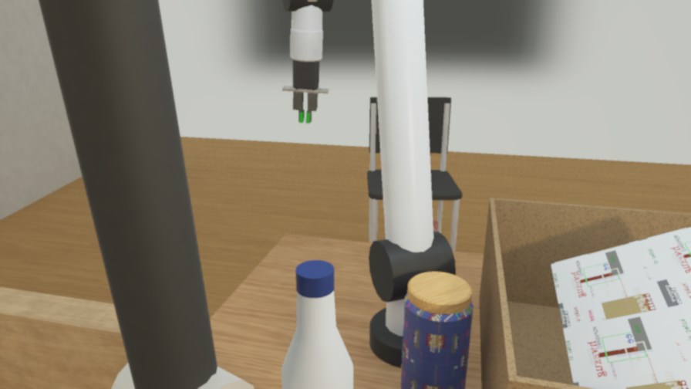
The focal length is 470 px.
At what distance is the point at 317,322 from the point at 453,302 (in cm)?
17.9

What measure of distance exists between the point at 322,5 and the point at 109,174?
0.734 metres

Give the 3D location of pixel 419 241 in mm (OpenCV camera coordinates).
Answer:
(89, 57, 569)

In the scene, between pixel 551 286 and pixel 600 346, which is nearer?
pixel 600 346

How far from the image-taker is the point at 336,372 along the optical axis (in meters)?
0.373

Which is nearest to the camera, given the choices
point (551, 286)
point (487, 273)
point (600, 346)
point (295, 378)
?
point (295, 378)

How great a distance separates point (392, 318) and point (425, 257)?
0.319ft

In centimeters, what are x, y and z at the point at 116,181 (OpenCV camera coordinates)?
(-12.9, -0.7, 26.6)

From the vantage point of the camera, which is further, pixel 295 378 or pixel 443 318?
pixel 443 318

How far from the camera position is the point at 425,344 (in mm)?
500

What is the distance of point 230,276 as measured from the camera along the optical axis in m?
2.384

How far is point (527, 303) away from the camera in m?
0.734

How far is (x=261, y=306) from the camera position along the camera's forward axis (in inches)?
28.86

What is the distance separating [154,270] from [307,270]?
0.115m

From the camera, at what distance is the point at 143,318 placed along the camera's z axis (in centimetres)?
30.0

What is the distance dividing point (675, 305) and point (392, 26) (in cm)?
40.7

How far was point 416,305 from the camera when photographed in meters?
0.499

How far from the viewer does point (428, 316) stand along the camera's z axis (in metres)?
0.490

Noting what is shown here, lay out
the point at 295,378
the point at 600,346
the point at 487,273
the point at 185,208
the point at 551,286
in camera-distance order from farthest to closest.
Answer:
the point at 551,286, the point at 487,273, the point at 600,346, the point at 295,378, the point at 185,208

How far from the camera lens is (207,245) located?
2737 mm

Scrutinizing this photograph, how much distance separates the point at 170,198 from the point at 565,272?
1.546ft

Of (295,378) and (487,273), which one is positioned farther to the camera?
(487,273)

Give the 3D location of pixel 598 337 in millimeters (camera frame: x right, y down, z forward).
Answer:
(254, 144, 473)
